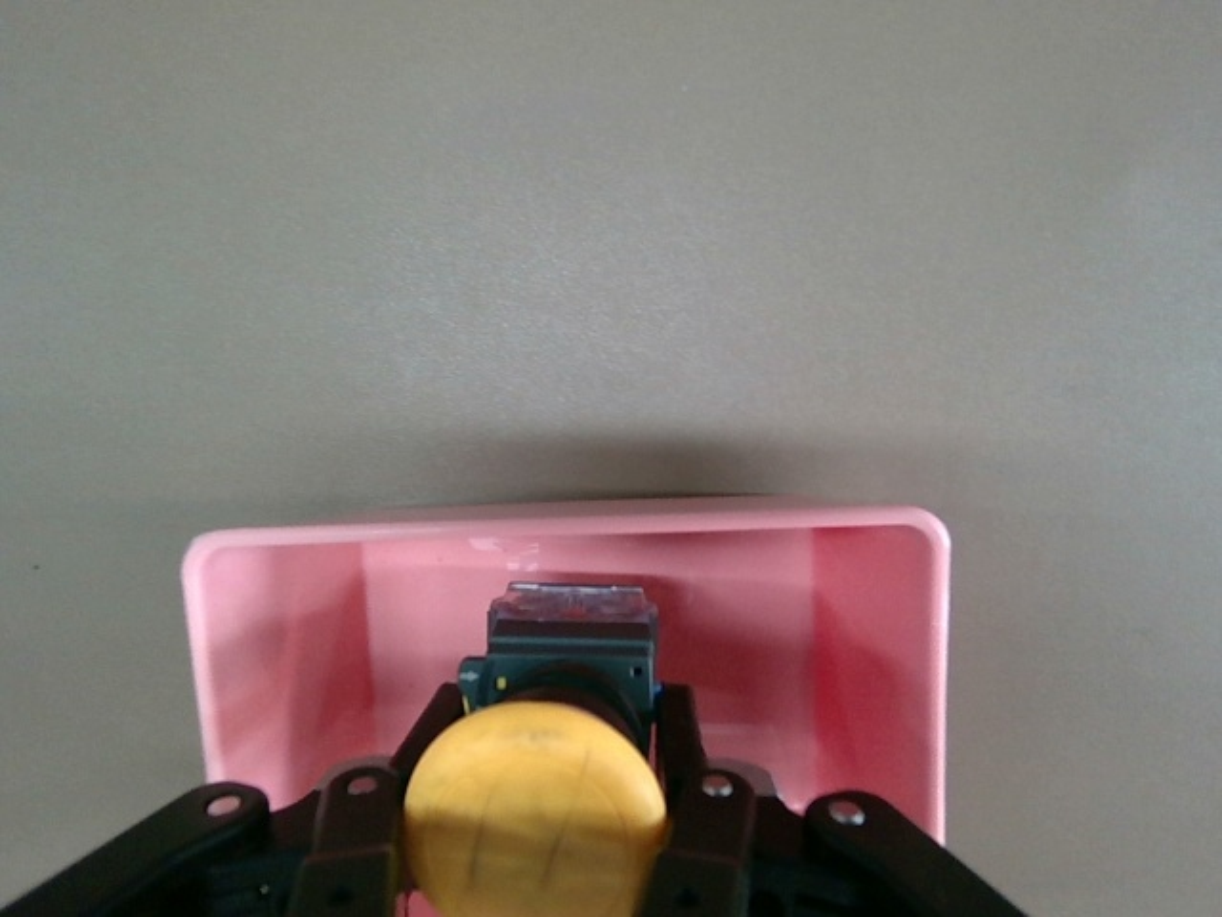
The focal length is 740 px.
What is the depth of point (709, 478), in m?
0.21
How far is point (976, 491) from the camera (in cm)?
21.0
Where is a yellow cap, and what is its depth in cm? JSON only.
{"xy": [531, 803], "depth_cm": 10.4}
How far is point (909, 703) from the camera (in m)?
0.16
